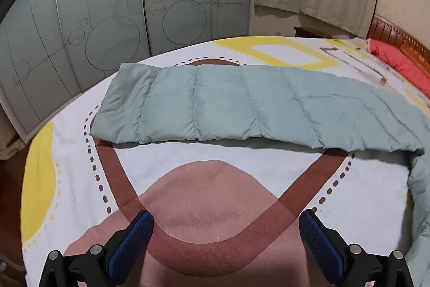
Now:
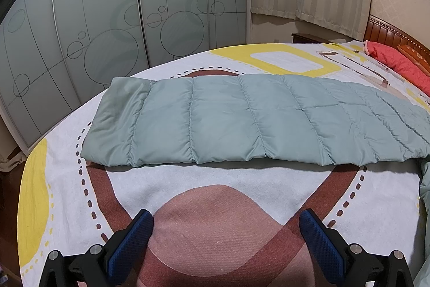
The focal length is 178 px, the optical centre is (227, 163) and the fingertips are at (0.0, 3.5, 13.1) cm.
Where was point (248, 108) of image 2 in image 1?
[247, 95]
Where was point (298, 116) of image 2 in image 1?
[292, 104]
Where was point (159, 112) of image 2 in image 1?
[166, 95]
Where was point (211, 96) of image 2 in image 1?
[214, 83]
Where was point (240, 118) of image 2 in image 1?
[240, 103]
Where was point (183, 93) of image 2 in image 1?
[188, 79]
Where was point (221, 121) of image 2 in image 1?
[222, 105]
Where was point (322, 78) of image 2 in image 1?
[319, 72]
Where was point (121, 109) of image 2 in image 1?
[129, 92]
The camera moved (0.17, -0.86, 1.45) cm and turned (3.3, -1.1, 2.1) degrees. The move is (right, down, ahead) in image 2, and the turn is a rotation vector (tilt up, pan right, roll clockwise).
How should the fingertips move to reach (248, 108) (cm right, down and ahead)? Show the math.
Match in image 1: (247, 95)
Lens distortion: small
Corrected for the turn = (247, 95) rotated by (-3.3, 1.1, -2.1) degrees = (248, 106)
Shift in y = 106 - 108 = -2 px, too small to triangulate
Estimated depth: about 15.1 cm
Right of the camera = (x - centre x) * depth / focal length = (248 - 227) * 15.1 / 178 = 1.8 cm
Down from the camera = (y - centre y) * depth / focal length = (108 - 163) * 15.1 / 178 = -4.7 cm
Offset = (right, down, depth) - fingertips = (1.8, -4.7, 15.1) - (0.0, 3.5, 13.1) = (1.8, -8.2, 2.0) cm
Between the fingers? no
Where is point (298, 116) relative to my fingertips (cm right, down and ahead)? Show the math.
Match in image 1: (292, 104)
Lens distortion: small
Corrected for the turn = (292, 104) rotated by (-3.3, 1.1, -2.1) degrees = (293, 112)
Shift in x = 293 - 298 = -5 px, too small to triangulate
Estimated depth: about 14.4 cm
Right of the camera: about 6.2 cm
Down from the camera: about -4.1 cm
Offset = (right, down, depth) - fingertips = (6.2, -4.1, 14.4) - (0.0, 3.5, 13.1) = (6.2, -7.6, 1.3) cm
Between the fingers? no
